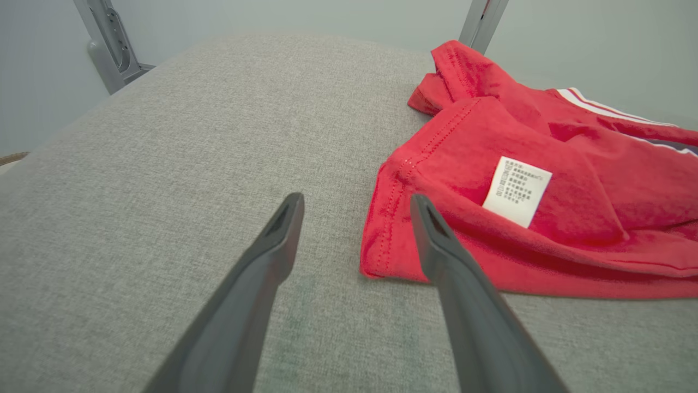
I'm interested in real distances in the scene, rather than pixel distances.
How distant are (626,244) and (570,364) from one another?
7.7 cm

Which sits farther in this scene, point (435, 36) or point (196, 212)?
point (435, 36)

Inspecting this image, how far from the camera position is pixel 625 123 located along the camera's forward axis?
0.778 feet

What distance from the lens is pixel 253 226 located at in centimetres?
15.4

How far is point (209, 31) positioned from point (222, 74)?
24.94 inches

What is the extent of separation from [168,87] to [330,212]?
8.48 inches

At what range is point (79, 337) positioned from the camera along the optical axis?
4.46 inches

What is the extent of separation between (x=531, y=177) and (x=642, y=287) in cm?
10.1

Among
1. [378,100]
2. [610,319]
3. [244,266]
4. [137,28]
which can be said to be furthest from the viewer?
[137,28]

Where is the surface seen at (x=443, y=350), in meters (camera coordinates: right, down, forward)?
(0.046, 0.080, 0.126)

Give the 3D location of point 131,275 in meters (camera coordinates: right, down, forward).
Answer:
(-0.111, 0.046, 0.131)

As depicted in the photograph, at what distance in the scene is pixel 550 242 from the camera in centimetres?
13.5

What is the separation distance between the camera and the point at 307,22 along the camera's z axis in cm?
67.7

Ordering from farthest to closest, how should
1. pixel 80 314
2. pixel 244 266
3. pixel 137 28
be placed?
pixel 137 28, pixel 80 314, pixel 244 266

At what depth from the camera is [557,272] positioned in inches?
5.68

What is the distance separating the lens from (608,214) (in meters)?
0.140

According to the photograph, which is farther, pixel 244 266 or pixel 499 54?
pixel 499 54

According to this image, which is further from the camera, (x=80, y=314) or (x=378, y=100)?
(x=378, y=100)

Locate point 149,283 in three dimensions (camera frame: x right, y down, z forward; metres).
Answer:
(-0.101, 0.049, 0.130)

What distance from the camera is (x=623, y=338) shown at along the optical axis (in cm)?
13.4

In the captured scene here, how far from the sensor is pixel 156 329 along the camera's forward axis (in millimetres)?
119

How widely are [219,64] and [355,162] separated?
211mm

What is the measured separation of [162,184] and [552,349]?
242 mm
